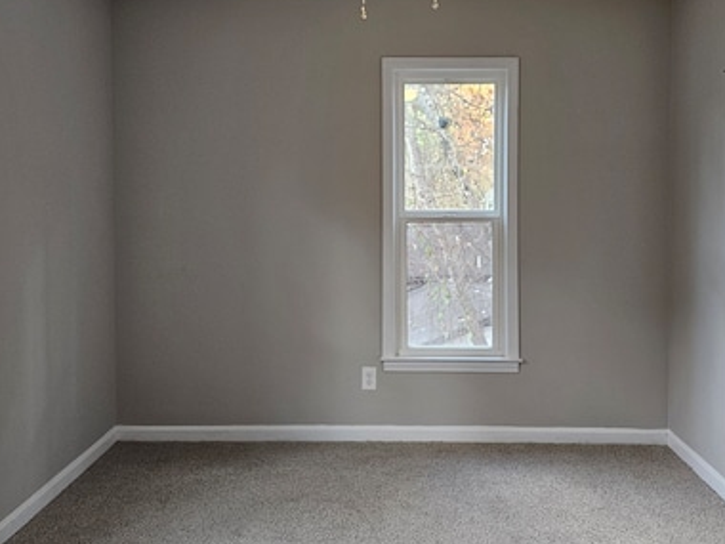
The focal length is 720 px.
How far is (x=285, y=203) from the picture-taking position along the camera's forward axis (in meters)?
3.92

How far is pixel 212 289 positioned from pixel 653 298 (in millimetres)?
2402

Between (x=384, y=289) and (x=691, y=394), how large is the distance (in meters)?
1.66

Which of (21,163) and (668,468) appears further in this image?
(668,468)

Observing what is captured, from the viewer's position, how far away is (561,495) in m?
3.28

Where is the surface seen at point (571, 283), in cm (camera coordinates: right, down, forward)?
(114, 6, 386)

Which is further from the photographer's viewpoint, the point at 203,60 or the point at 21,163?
the point at 203,60

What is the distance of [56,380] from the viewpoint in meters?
3.39

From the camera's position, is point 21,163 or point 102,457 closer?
point 21,163

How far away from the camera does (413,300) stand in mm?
3962

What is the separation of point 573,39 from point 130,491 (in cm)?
315

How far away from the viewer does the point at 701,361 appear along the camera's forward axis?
3465 millimetres

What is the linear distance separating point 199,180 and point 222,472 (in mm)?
1525

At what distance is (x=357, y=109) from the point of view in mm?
3836

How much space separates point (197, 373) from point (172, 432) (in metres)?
0.35

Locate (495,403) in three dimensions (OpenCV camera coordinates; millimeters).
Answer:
(732, 719, 3965)

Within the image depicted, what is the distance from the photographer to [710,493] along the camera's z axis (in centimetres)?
327

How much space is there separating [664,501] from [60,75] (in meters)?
3.34

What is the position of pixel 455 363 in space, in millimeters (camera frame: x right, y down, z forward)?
(508, 496, 3939)

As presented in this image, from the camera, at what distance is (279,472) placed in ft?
11.8

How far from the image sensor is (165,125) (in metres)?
3.91
